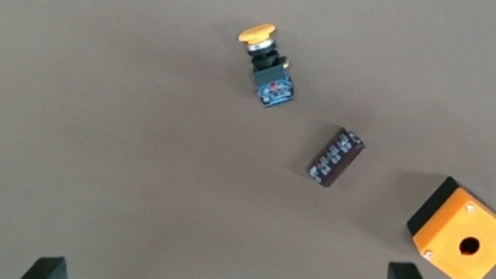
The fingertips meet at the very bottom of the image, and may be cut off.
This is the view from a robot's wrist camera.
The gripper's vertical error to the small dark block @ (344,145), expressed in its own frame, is 2.4 inches down.
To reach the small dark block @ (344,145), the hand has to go right.
